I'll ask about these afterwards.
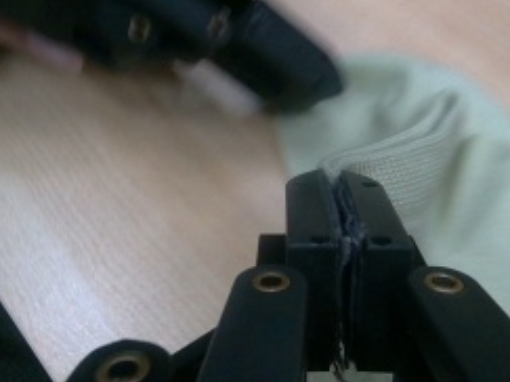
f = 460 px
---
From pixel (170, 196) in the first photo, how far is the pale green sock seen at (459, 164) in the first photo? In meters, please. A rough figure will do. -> 0.09 m
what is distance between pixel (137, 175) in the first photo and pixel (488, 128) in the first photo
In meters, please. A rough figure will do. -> 0.12 m
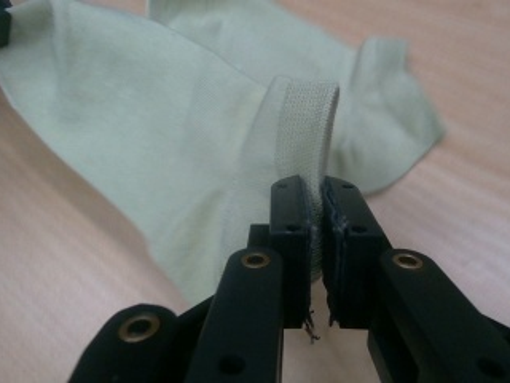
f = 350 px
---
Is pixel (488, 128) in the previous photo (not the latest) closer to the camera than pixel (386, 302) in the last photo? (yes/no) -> no
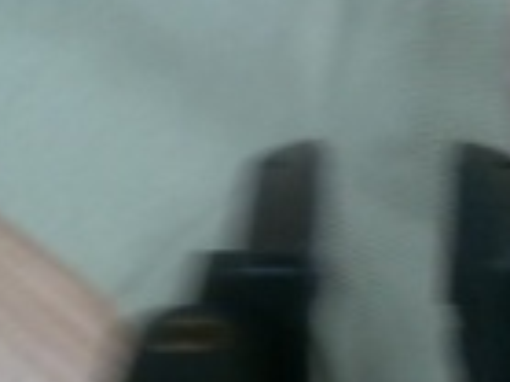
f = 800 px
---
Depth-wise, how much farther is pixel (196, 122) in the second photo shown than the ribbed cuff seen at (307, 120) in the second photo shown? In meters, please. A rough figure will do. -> 0.06 m
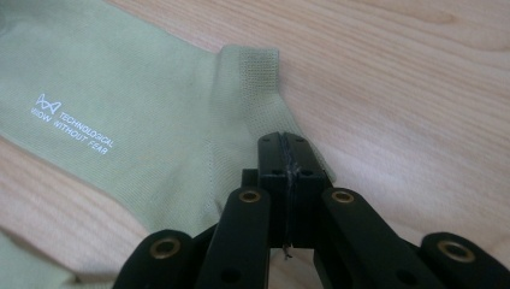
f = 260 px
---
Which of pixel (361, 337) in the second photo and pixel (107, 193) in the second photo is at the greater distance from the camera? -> pixel (107, 193) in the second photo
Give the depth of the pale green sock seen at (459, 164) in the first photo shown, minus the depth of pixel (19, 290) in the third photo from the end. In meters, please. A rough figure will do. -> -0.03 m
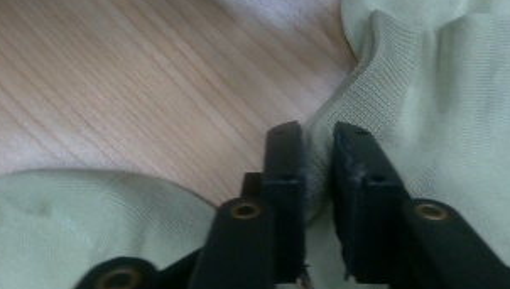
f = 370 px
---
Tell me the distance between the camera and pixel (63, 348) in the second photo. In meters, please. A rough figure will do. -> 0.16 m
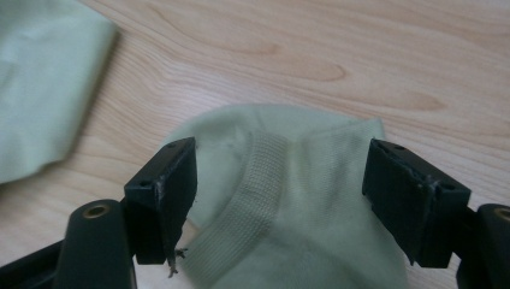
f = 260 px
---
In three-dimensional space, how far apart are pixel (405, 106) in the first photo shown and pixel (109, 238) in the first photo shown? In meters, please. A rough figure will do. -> 0.11 m
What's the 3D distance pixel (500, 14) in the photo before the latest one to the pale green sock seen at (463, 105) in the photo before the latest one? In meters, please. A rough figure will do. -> 0.04 m
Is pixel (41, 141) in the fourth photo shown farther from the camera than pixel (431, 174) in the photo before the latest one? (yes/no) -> yes
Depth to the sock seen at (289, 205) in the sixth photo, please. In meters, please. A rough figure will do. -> 0.10 m
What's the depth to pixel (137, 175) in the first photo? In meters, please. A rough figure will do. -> 0.16 m
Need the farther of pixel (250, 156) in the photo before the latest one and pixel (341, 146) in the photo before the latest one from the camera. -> pixel (250, 156) in the photo before the latest one
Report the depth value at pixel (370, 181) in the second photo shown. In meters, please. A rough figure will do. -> 0.17 m
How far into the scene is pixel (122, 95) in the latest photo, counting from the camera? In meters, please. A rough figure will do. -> 0.15 m
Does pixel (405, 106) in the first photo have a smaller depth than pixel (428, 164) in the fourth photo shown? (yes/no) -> no
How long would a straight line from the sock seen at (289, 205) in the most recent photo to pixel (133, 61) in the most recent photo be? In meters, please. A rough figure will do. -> 0.13 m
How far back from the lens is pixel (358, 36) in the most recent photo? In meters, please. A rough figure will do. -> 0.16 m
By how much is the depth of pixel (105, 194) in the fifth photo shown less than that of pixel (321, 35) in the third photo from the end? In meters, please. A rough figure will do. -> 0.04 m
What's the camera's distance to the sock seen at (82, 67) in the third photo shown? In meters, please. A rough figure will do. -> 0.17 m
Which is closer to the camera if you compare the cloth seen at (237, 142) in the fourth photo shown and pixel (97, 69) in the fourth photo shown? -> the cloth seen at (237, 142) in the fourth photo shown
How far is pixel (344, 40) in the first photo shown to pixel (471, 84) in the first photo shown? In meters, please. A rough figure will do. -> 0.05 m
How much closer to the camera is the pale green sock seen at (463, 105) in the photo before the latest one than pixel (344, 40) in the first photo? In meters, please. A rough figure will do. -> 0.08 m
